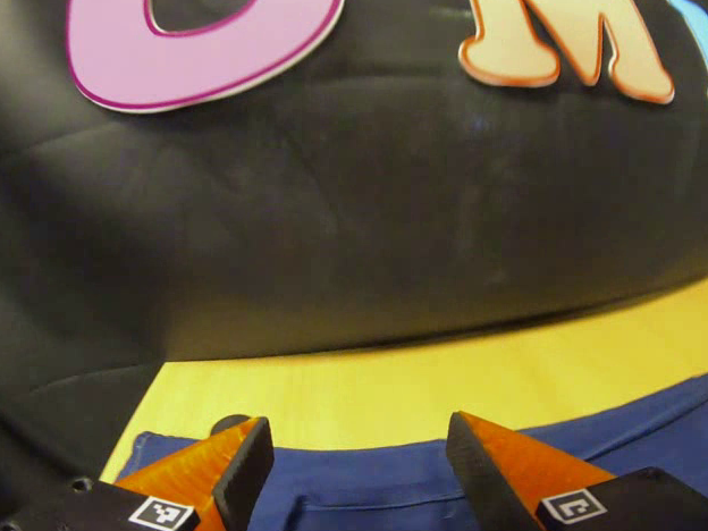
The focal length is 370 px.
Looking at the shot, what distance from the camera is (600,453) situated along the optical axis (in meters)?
0.224

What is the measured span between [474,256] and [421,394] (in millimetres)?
177

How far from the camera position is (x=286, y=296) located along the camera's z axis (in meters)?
0.394

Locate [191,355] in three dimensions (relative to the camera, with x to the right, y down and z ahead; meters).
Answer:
(-0.218, 0.135, 0.437)

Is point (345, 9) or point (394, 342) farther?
point (394, 342)

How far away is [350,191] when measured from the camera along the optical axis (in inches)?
13.04

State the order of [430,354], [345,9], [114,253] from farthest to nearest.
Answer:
1. [430,354]
2. [114,253]
3. [345,9]

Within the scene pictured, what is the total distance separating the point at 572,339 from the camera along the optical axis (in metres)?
0.394

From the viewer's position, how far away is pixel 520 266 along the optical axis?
1.287ft

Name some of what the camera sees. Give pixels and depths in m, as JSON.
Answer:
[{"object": "wooden table", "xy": [424, 386], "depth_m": 0.366}]

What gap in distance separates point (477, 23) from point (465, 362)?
0.407m

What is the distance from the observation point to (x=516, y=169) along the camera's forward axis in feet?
1.077

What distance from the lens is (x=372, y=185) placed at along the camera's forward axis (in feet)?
1.080

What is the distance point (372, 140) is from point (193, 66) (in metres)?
0.181

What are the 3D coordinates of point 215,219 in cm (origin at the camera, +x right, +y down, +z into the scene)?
(-13.6, -5.2, 33.6)

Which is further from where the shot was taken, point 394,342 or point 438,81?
point 394,342

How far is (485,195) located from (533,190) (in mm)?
58

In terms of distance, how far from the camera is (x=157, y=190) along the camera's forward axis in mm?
313
